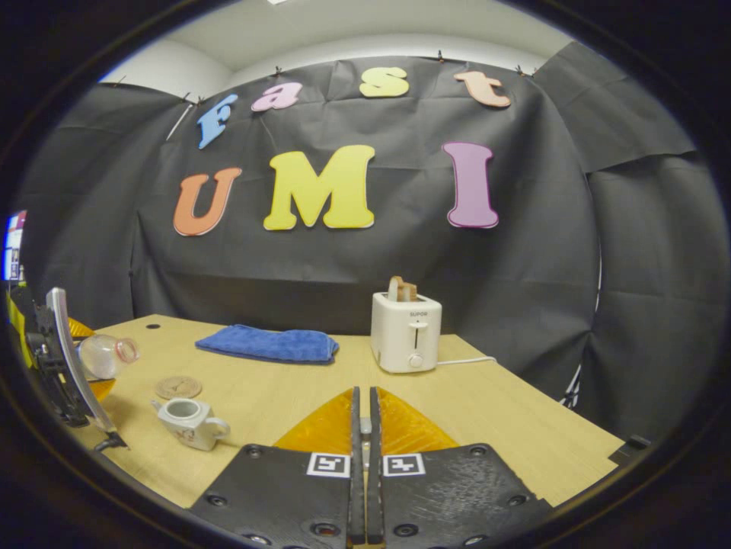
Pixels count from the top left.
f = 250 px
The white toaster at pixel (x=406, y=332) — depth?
19.0 inches.

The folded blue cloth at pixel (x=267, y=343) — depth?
23.0 inches.

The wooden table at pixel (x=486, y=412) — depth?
12.0 inches.

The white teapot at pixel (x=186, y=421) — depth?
6.4 inches.

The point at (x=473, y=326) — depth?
28.5 inches.

